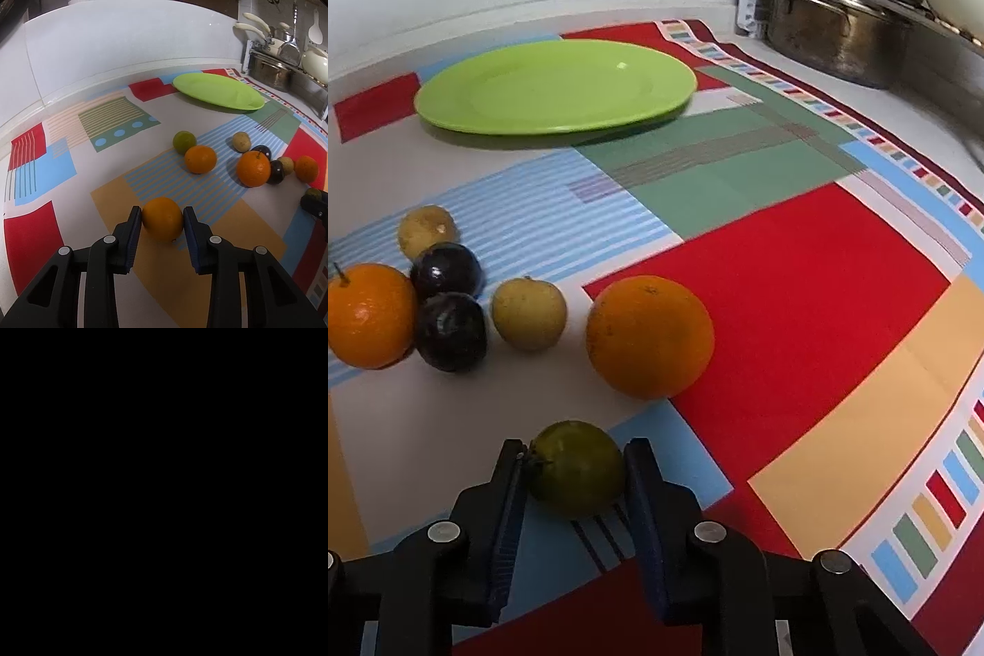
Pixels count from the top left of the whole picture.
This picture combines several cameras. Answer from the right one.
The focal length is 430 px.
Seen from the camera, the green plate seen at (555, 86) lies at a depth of 291 mm.
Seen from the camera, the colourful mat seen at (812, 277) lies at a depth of 188 mm.
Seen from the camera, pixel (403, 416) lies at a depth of 125 mm.
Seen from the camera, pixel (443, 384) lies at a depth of 135 mm.
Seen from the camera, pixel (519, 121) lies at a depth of 249 mm.
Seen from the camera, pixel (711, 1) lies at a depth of 445 mm.
